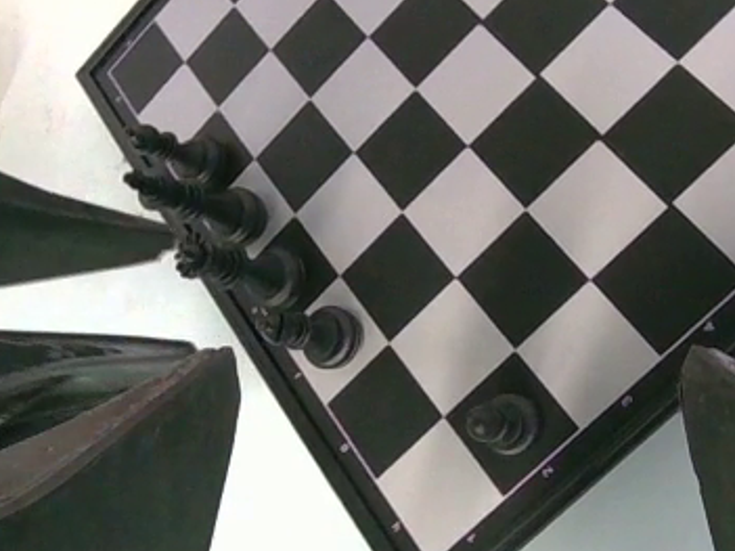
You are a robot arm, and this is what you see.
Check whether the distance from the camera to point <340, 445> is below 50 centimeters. Yes.
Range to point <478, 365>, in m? Roughly 0.285 meters.
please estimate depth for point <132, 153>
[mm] Roughly 395 millimeters.
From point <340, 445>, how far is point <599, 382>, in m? Roughly 0.101 meters.
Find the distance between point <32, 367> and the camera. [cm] Roughly 19.6 centimeters.
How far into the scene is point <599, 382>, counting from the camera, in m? Roughly 0.262 meters.
